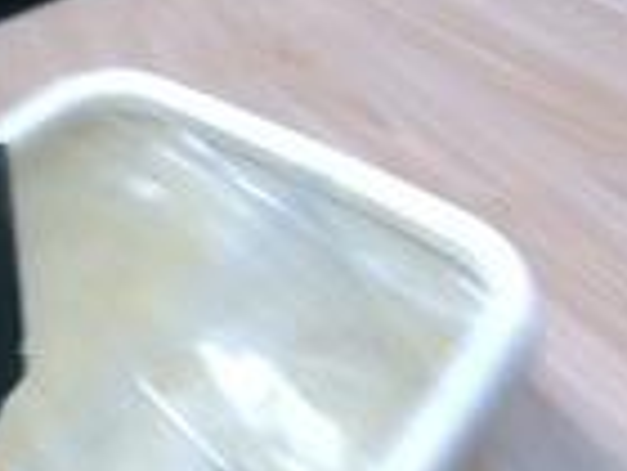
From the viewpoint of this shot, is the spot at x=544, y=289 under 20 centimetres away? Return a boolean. False
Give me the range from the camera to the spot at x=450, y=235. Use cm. About 23.7 centimetres.
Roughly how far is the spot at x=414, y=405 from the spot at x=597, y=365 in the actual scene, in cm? I'd say 12.4 centimetres.
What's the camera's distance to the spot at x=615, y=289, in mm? Its depth is about 407 millimetres.
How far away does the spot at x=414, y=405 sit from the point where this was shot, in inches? The depth is 11.4 inches.
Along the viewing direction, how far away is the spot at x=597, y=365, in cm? Around 38.2 centimetres.
